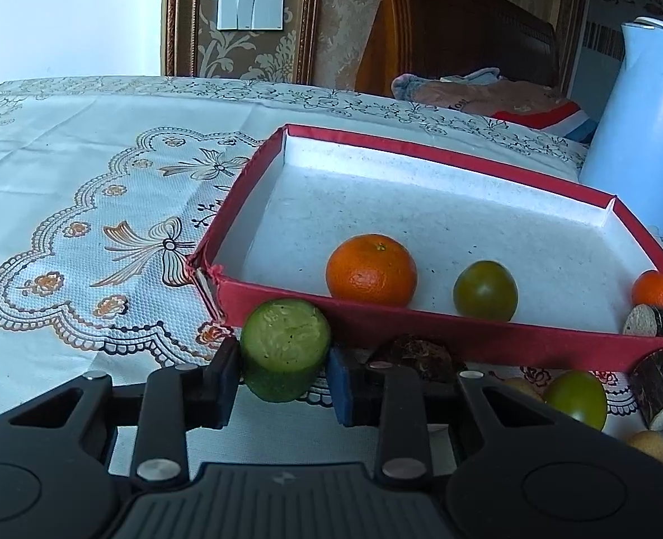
> Find the difference in distance from the camera, the spot at x=607, y=47 versus the spot at x=423, y=220.
Approx. 91.0 inches.
> How far is the spot at x=578, y=425 from where the picture was taken?
Approx. 2.8 inches.
> Guess how far the spot at x=508, y=524 is from the lens.
Approx. 1.9 inches.
> Is the spot at x=338, y=141 nearer the camera than the spot at x=356, y=48 is? Write 1 for yes and 0 for no.
1
> Depth reading at the spot at x=581, y=101?
Approx. 117.4 inches.
